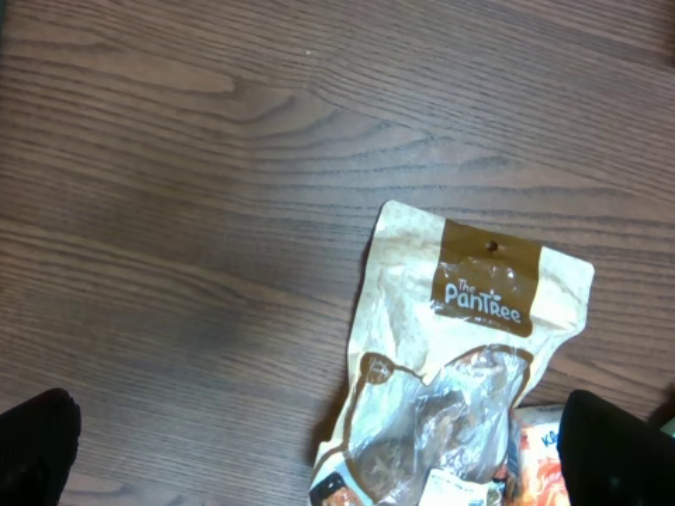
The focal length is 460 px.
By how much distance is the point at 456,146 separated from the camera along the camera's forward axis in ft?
1.001

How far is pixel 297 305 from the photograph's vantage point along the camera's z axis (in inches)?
12.04

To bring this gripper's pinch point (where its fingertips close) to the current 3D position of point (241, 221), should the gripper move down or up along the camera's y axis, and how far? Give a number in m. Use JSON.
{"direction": "up", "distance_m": 0.055}

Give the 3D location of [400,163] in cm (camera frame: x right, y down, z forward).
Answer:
(4.0, -5.8, 30.2)

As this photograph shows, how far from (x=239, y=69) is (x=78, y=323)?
0.642ft

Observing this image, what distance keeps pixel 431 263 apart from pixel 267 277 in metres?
0.106

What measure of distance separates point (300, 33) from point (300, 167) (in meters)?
0.084

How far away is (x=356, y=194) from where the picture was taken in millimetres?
301

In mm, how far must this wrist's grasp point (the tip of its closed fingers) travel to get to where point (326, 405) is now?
233

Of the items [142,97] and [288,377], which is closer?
[142,97]

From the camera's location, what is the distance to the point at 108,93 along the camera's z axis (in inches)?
10.85

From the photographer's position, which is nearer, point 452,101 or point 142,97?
point 142,97

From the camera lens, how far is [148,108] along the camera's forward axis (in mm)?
280

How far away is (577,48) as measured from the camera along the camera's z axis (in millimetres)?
306

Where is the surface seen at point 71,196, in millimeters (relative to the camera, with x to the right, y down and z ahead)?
(-169, -36, 280)

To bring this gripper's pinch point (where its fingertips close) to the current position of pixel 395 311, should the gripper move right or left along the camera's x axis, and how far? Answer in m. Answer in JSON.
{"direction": "right", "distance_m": 0.043}

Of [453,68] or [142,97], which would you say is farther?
[453,68]

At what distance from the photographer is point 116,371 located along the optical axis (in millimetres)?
298

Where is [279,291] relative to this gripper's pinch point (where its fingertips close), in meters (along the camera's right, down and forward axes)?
(-0.033, -0.008, 0.208)

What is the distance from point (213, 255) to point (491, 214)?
0.616 ft

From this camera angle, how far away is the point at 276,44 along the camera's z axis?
284 millimetres

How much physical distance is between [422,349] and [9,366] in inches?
10.75

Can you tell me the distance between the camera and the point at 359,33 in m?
0.289

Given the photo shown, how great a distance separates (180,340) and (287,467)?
4.63 inches

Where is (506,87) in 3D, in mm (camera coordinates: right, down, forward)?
(110, -108, 304)
